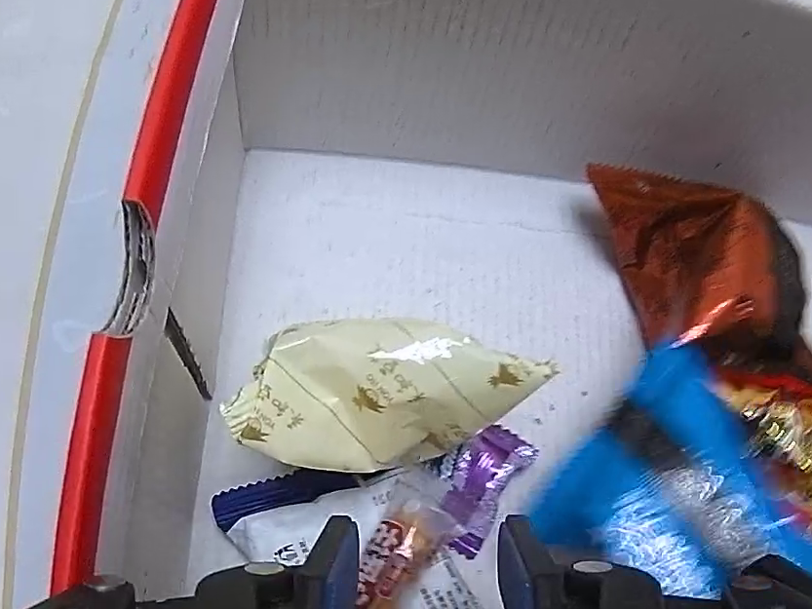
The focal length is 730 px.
<question>To check whether a tray fits between them, you run a ruler from the brown foil packet at <709, 267> toward the pale yellow packet at <357, 394>. Which way in the picture does it point, left or right?
A) left
B) right</question>
<answer>A)</answer>
<question>Compared with the left side of the image, does the right side show less or more of the brown foil packet at <709, 267>?
A) less
B) more</question>
<answer>B)</answer>
